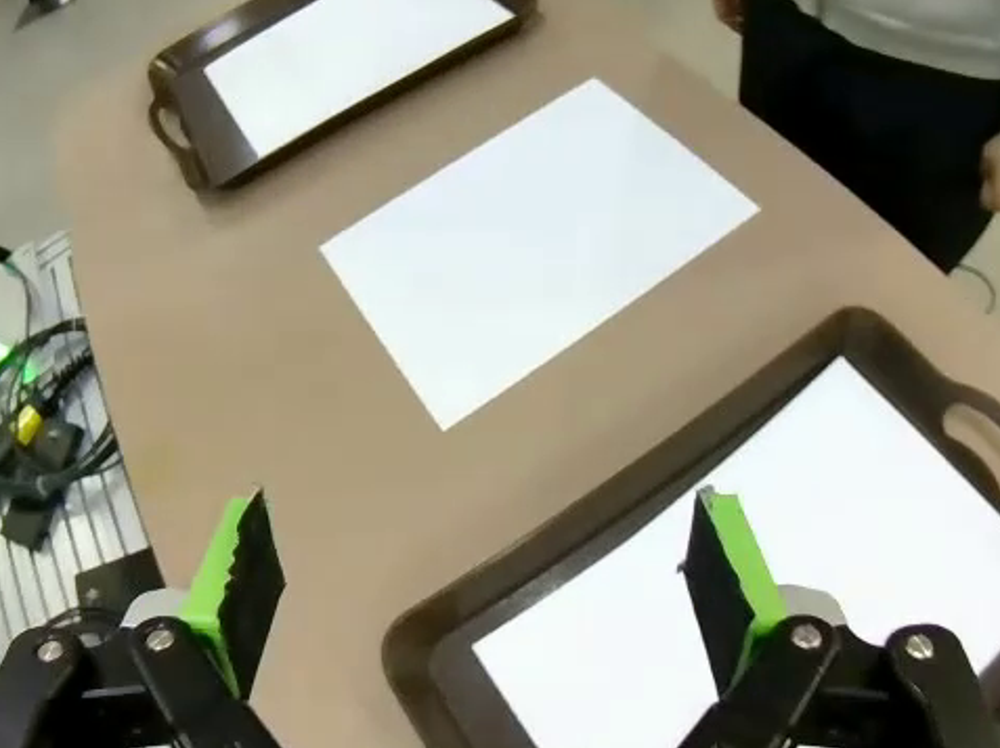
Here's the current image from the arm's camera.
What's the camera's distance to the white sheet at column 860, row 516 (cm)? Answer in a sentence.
The estimated depth of the white sheet at column 860, row 516 from the camera is 41 cm.
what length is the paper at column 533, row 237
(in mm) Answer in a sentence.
A ruler laid along the paper at column 533, row 237 would read about 292 mm.
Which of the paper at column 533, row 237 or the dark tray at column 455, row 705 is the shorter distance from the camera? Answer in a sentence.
In the depth comparison of the paper at column 533, row 237 and the dark tray at column 455, row 705, the closer one is the dark tray.
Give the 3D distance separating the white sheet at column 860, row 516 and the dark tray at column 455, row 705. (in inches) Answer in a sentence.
The Euclidean distance from the white sheet at column 860, row 516 to the dark tray at column 455, row 705 measures 11 in.
